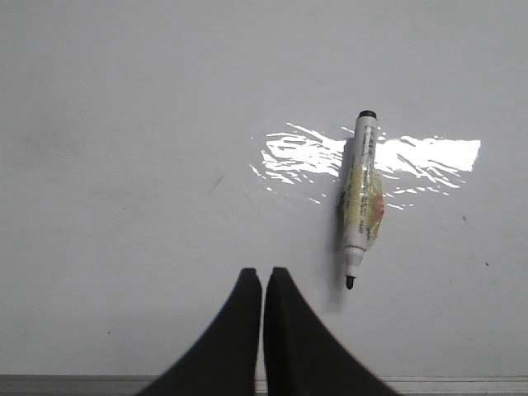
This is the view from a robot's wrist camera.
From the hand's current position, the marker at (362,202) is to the right.
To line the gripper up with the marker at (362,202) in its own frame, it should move 7 centimetres right and 4 centimetres down.
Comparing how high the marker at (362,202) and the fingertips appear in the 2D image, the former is higher.
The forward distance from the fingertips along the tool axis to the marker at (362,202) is 15 centimetres.
